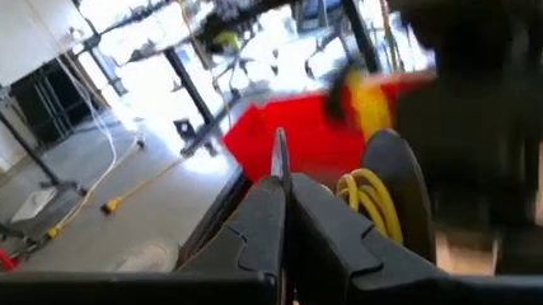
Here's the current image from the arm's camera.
1. Let me know the depth of the spot at x=15, y=0.
11.4 ft or so.
2. Next, the distance between the spot at x=85, y=187 and the spot at x=79, y=89.
Just about 5.1 ft.
3. Which one is more distant from the lens: the spot at x=79, y=89 or the spot at x=195, y=88?
The spot at x=79, y=89 is the farther one.
4. Which is closer: the spot at x=127, y=256, the spot at x=85, y=187?
The spot at x=127, y=256 is in front.
5. Give me the depth of the spot at x=254, y=99.
It's 10.9 ft away.
6. How far from the camera would you say the spot at x=154, y=230 is?
7.6 ft.
7. The spot at x=254, y=99 from the spot at x=195, y=88, distance?
Roughly 1.6 ft in a straight line.
8. I need the actual distance from the spot at x=127, y=256 to the spot at x=154, y=230, not the on-screen one.
I'd say 6.5 ft.
